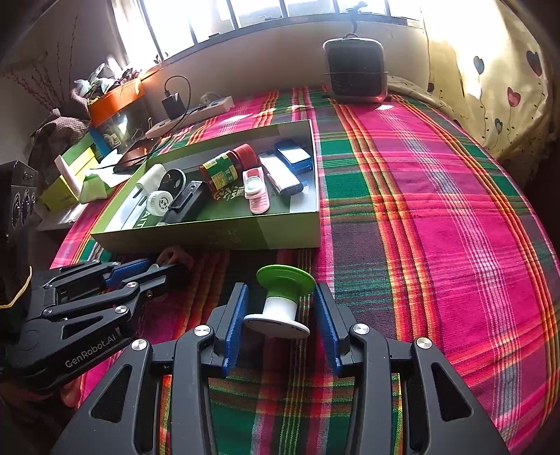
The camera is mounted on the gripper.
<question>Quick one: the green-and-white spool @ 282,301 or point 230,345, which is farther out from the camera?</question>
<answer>The green-and-white spool @ 282,301 is further.</answer>
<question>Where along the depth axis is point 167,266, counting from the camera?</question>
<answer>It's about 13.9 cm away.</answer>
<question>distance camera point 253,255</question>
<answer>Looks like 15.8 cm.</answer>
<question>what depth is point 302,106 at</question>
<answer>Estimated at 35.4 cm.</answer>
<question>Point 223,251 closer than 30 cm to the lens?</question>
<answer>yes</answer>
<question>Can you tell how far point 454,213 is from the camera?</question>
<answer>It's 13.8 cm away.</answer>
